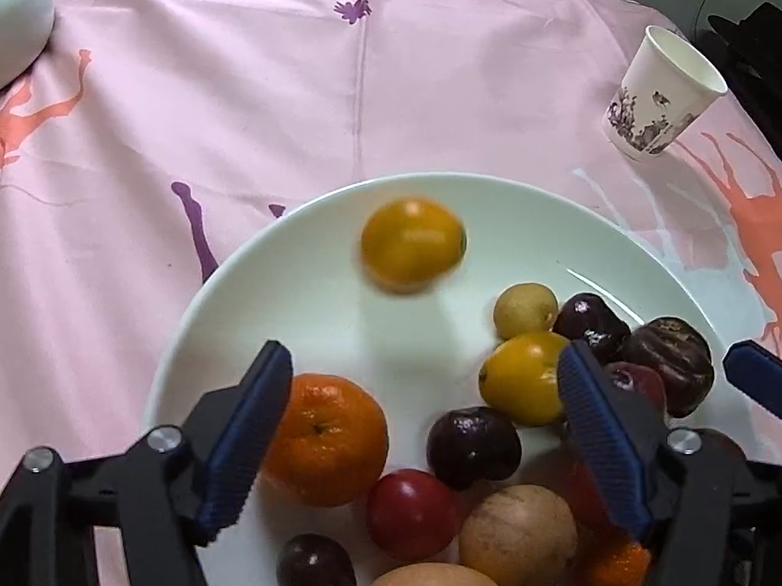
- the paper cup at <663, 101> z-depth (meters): 0.278
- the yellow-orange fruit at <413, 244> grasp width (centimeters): 4.3
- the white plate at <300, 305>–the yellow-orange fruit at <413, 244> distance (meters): 0.050
